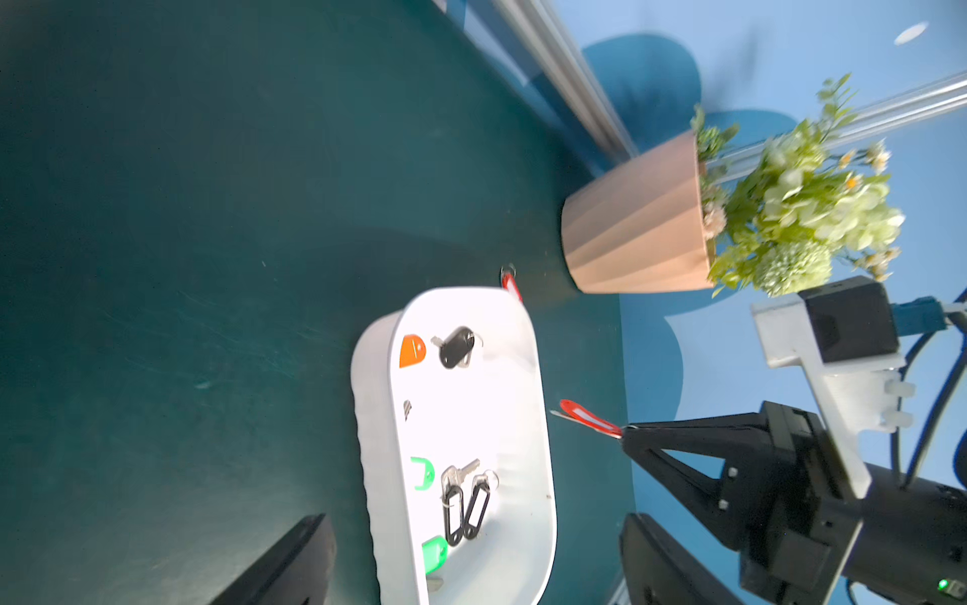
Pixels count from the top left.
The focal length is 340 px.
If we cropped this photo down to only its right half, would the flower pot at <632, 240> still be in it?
Yes
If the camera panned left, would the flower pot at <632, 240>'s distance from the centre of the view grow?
Yes
